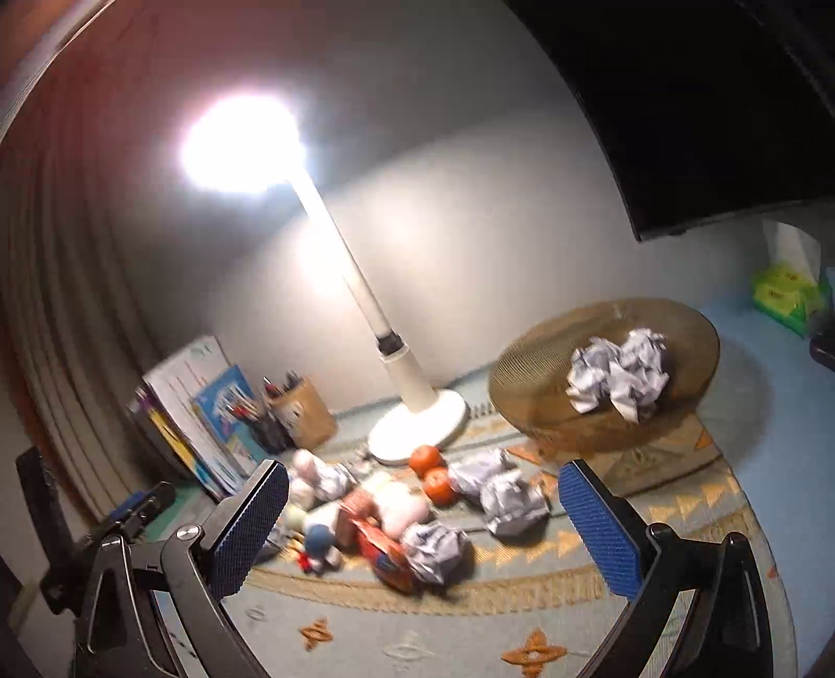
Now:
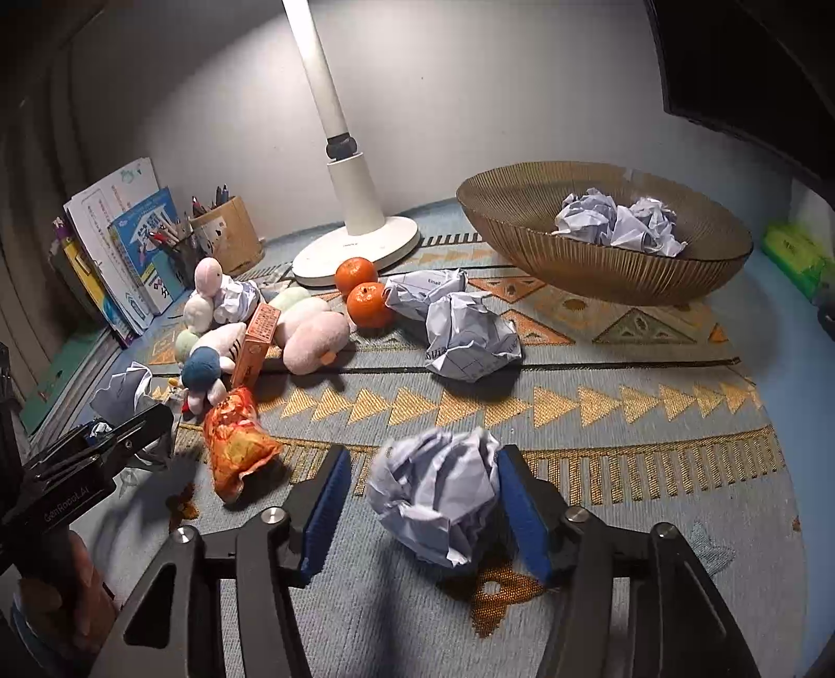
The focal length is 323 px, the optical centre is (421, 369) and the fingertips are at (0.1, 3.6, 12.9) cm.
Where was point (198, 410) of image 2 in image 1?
[318, 568]
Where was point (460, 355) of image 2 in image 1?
[505, 524]
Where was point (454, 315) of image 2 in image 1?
[498, 495]
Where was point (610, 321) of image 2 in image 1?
[614, 461]
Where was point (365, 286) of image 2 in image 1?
[434, 473]
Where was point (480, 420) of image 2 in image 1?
[524, 558]
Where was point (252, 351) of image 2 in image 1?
[354, 521]
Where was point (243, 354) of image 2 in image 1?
[345, 523]
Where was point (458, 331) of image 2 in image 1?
[503, 506]
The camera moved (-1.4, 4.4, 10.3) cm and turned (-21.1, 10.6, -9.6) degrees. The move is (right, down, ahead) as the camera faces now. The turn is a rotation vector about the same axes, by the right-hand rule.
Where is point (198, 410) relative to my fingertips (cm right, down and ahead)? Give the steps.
Match in image 1: (318, 568)
Lens distortion: too large to triangulate
Depth by eye ≈ 21.0 cm
Right of the camera ≈ -17.8 cm
Down from the camera ≈ 3.3 cm
From the fingertips = (right, down, depth) - fingertips = (-17.8, 3.3, 21.0) - (0.1, 3.6, 12.9) = (-17.9, -0.3, 8.1) cm
If I closed now, would that point be between the fingertips? no
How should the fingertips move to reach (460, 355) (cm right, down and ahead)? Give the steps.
Match in image 1: (505, 524)
Lens distortion: too large to triangulate
Depth by eye ≈ 16.9 cm
Right of the camera = (x - centre x) * depth / focal length = (460 - 421) * 16.9 / 323 = 2.0 cm
Down from the camera = (y - centre y) * depth / focal length = (355 - 369) * 16.9 / 323 = -0.7 cm
From the fingertips = (right, down, depth) - fingertips = (2.0, -0.7, 16.9) - (0.1, 3.6, 12.9) = (1.9, -4.3, 4.0) cm
If I closed now, would that point be between the fingertips? no
